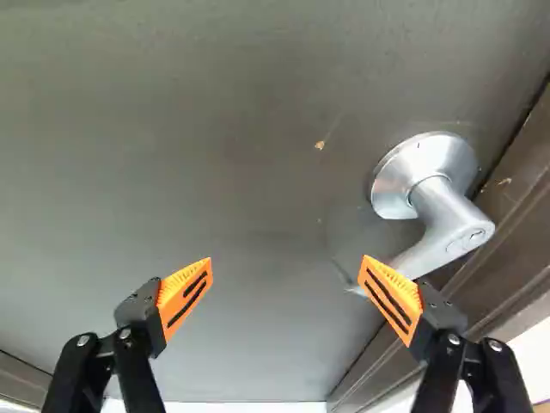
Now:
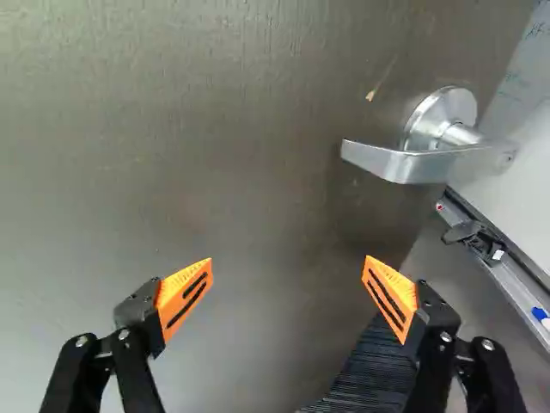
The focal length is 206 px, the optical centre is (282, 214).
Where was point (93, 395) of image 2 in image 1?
on the gripper
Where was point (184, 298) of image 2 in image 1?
on the gripper
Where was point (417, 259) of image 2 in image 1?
hidden
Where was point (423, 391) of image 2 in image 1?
on the gripper
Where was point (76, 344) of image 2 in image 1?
on the gripper
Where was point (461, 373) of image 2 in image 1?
on the gripper
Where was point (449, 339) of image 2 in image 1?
on the gripper
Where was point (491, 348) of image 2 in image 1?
on the gripper
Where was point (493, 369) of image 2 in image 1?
on the gripper
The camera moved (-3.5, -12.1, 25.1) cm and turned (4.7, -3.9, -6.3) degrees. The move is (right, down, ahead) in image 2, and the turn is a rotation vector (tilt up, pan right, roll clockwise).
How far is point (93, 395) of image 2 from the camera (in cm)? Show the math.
Match in image 1: it moves with the camera, so can't triangulate
Depth ≈ 9.2 cm
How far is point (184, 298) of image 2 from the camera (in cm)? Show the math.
Match in image 1: it moves with the camera, so can't triangulate
Depth ≈ 14.3 cm
